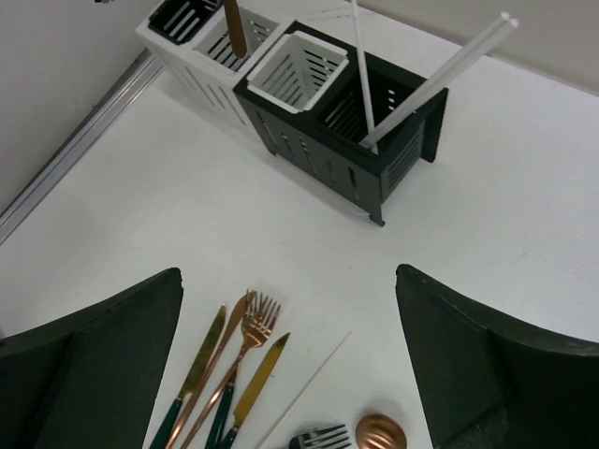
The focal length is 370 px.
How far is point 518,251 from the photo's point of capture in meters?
0.390

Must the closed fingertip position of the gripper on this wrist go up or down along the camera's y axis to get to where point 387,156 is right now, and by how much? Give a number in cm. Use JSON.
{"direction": "up", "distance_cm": 8.0}

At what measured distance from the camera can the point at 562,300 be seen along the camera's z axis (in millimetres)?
365

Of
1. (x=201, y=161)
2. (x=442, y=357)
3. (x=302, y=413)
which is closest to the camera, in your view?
(x=442, y=357)

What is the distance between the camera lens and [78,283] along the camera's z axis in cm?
50.9

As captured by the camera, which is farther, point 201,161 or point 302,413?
point 201,161

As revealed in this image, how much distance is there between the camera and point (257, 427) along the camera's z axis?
39.1cm

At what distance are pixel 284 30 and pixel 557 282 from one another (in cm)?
38.9

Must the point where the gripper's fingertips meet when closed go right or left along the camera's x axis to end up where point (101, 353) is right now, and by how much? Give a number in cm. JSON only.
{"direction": "left", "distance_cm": 4.3}

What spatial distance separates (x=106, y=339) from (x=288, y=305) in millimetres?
345

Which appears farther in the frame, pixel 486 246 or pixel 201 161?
pixel 201 161

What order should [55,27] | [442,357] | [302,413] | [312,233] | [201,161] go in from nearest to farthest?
[442,357], [302,413], [312,233], [201,161], [55,27]

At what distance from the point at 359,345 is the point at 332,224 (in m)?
0.143

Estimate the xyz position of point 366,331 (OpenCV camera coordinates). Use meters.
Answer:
(0.070, 0.113, 0.399)

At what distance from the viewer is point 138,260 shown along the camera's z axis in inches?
19.60

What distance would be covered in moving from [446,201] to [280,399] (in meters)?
0.289

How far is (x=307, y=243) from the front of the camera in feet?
1.472

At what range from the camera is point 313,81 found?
0.450 meters

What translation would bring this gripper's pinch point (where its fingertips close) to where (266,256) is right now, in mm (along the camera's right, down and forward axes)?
(-38, 17, 307)

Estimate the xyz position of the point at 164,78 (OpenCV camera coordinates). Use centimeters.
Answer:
(-22.7, -24.6, 60.7)

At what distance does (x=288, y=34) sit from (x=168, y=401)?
0.433 m

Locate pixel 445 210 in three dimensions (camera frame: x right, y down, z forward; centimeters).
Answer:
(16.5, -2.0, 42.3)

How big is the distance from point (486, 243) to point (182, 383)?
378 mm

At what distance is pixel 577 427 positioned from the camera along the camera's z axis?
2.19 inches

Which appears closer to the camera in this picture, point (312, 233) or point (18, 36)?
point (312, 233)

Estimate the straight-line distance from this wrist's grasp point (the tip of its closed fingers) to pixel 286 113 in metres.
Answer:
0.247

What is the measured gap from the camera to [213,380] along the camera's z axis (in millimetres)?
419
